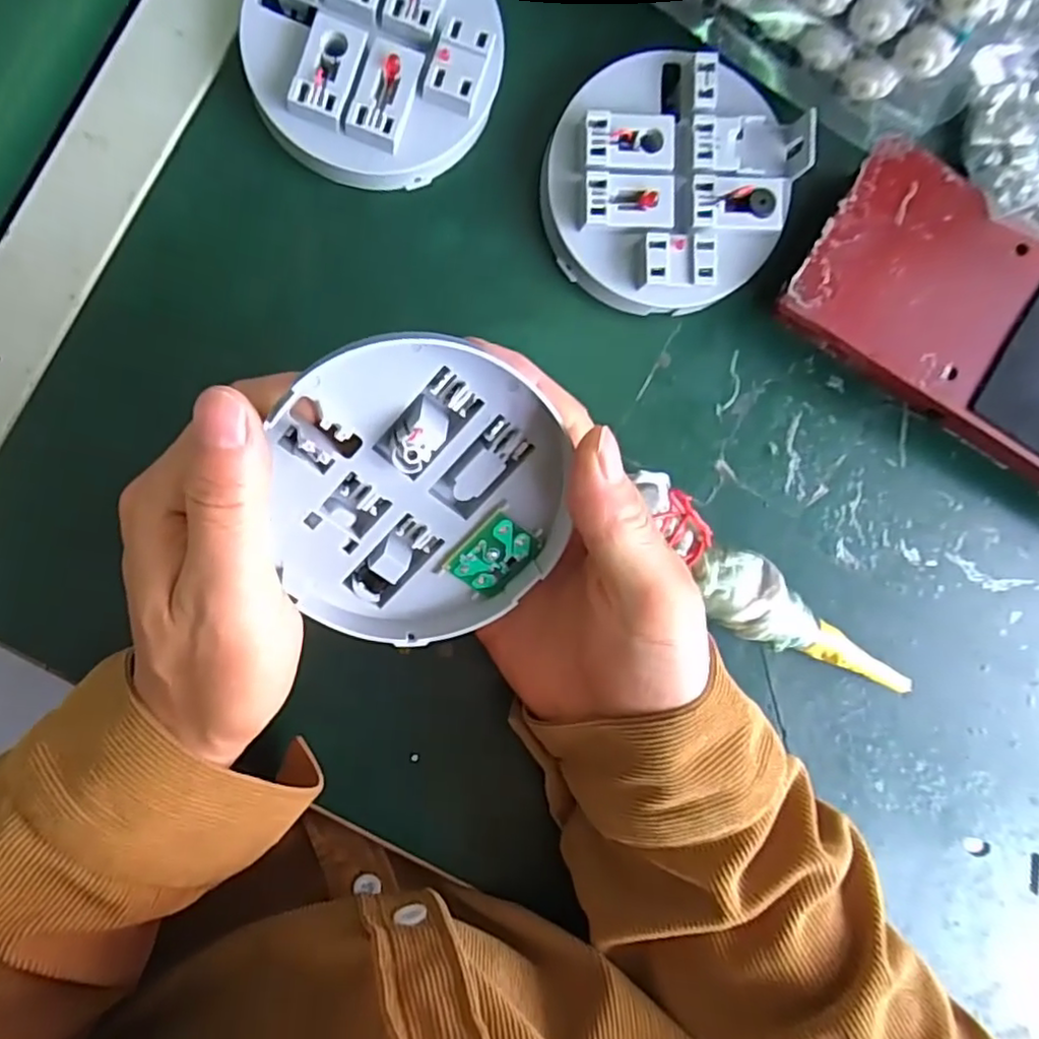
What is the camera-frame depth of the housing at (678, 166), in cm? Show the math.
Edges: (542, 163), (815, 161)
Actual span across the line of sight ≈ 11.5 cm
Span in the image = sqrt((815 - 542)^2 + (163 - 161)^2) = 273 px
Focal length ≈ 650 px
Depth = focal length * actual span / span in the image = 650 * 11.5 / 273 = 27.4 cm
